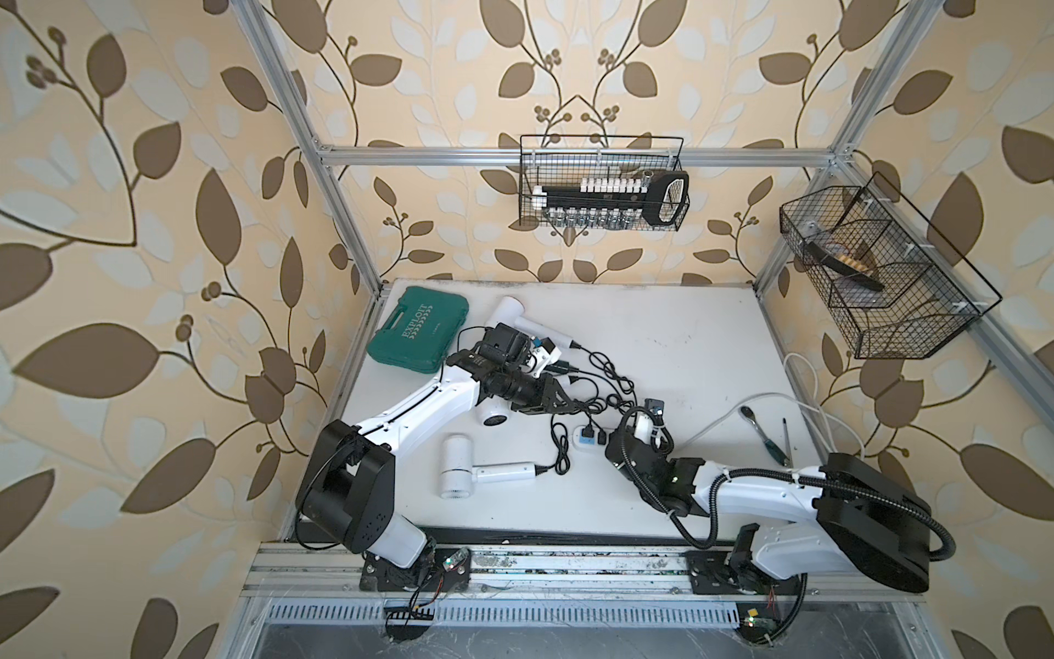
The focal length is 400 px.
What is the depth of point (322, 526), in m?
0.453
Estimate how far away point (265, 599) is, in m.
0.731
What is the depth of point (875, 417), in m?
0.844
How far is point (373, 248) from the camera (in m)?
1.176
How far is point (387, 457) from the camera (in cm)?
44.3
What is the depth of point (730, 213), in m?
1.077
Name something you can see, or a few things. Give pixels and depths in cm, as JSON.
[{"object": "black brush in basket", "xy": [853, 267], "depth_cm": 76.2}, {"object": "green plastic tool case", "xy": [418, 331], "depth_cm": 105.6}, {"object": "black white socket set", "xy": [662, 199], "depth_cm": 85.7}]
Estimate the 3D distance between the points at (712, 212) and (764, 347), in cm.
38.9
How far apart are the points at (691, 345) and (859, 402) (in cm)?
38.1
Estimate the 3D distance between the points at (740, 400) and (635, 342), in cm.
29.1
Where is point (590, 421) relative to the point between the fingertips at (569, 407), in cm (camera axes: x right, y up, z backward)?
4.9, -4.2, -6.4
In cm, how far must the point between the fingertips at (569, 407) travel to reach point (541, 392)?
10.8
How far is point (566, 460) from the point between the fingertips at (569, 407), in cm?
15.5
